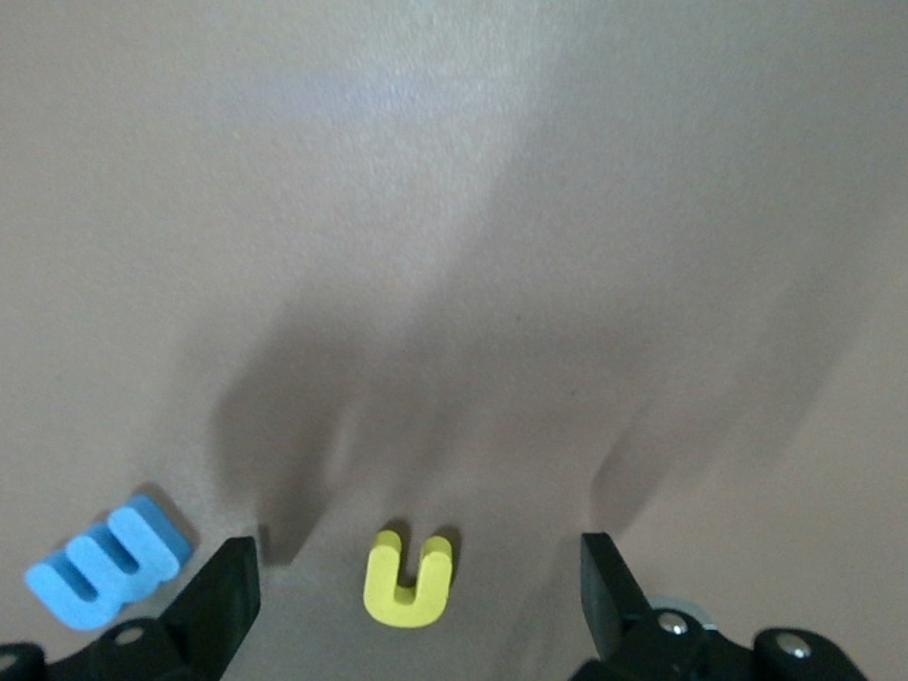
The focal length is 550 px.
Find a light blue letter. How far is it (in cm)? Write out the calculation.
Pixel: (107, 561)
Edge pixels: (50, 609), (173, 523)
Apparent size = sqrt((173 - 50)**2 + (609 - 523)**2) = 150 px
Real size ~ 3.8 cm
Depth = focal length * real size / apparent size = 550 * 3.8 / 150 = 13.9 cm
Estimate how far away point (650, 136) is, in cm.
14.1
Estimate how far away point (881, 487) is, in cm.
16.0
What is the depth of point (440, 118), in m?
0.138
